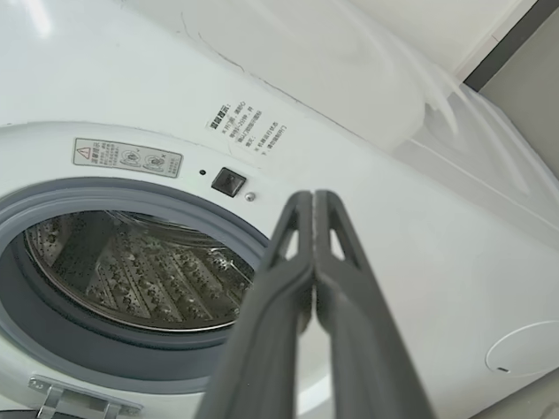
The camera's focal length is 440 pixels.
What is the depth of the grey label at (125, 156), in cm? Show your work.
True span ≈ 8.3 cm
Edge pixels: (73, 150), (179, 164)
Span in the image = sqrt((179 - 73)^2 + (164 - 150)^2) = 107 px
Distance from the camera = focal length * true span / span in the image = 440 * 8.3 / 107 = 34.1 cm
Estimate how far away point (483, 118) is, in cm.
68.8
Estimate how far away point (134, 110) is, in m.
0.300
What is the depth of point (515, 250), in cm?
39.3
